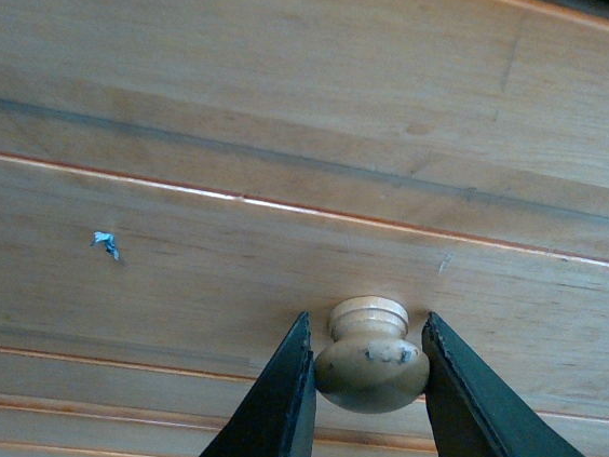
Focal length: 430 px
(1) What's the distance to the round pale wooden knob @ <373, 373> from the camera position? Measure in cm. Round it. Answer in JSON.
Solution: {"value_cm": 8}
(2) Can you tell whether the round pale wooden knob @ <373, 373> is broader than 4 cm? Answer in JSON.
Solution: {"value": false}
